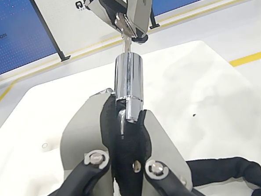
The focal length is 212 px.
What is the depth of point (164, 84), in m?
0.491
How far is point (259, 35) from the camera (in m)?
1.780
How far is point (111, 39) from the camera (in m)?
3.104
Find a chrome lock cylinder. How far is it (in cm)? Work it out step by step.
Pixel: (128, 74)
Edge pixels: (114, 86), (142, 86)
Size in pixels = 142 − 114 = 28 px
True size ≈ 1.7 cm
Distance from the camera = focal length × true size ÷ size in pixels = 212 × 1.7 ÷ 28 = 12.9 cm
